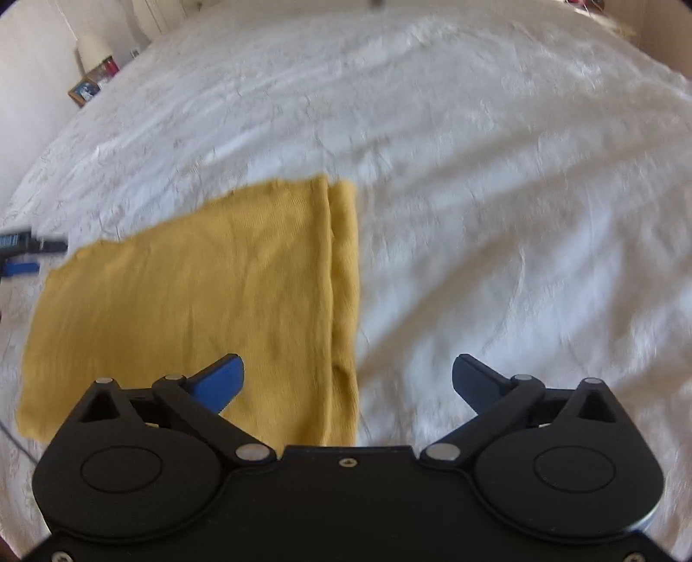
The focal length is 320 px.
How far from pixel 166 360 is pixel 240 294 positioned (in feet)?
0.26

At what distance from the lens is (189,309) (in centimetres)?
22.7

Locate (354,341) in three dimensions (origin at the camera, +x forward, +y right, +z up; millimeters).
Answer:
(199, 2, -36)

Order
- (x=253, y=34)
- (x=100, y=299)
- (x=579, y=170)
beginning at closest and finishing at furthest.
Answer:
1. (x=579, y=170)
2. (x=100, y=299)
3. (x=253, y=34)

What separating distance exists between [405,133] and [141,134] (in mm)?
491

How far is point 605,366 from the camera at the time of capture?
5.83 inches

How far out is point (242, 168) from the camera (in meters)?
0.31

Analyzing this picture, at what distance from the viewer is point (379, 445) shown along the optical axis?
165 millimetres

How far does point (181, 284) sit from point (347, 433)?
0.587 ft

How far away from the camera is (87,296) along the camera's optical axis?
27.0 centimetres

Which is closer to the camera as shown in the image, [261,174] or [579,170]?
[579,170]

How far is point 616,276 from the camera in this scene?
0.527 feet

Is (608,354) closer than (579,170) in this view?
Yes

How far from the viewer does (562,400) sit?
73 mm

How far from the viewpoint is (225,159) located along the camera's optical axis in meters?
0.32

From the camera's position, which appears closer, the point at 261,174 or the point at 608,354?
the point at 608,354

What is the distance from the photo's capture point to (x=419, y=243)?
0.23 m

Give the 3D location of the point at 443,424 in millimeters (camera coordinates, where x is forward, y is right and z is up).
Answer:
(165, 52, -79)

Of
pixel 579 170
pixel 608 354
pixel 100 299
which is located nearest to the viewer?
pixel 608 354

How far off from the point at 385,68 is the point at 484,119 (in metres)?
0.19

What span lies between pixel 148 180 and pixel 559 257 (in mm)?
455

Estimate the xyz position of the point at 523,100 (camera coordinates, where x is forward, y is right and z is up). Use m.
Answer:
(0.282, 0.194, 0.207)

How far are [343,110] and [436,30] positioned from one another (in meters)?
0.34
